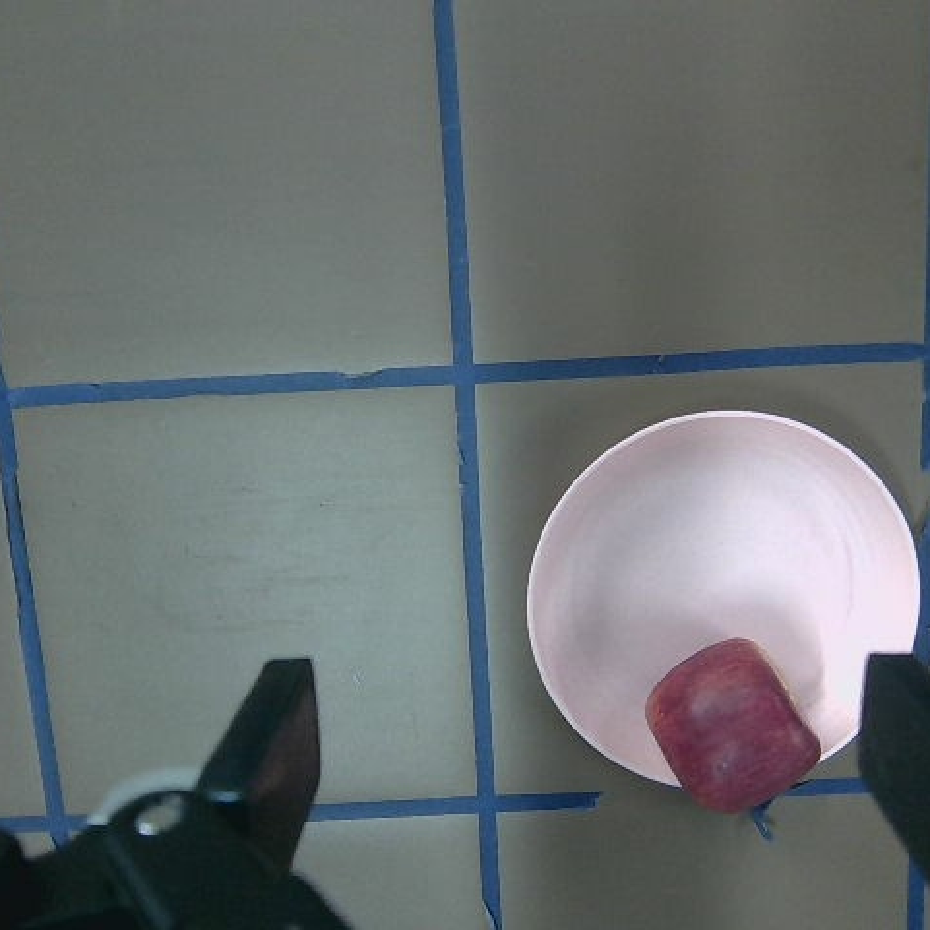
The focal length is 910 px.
The apple — how wide is it in reality?
(A) 26.9 cm
(B) 6.5 cm
(C) 13.2 cm
(D) 54.7 cm

B

How far does the camera sit from the apple?
(A) 78.0 cm
(B) 145.1 cm
(C) 269.9 cm
(D) 42.0 cm

D

Not the pixel distance, the real one: how far is the plate at (x=719, y=543) from the apple at (x=731, y=723)?
(A) 9.6 cm
(B) 15.8 cm

A

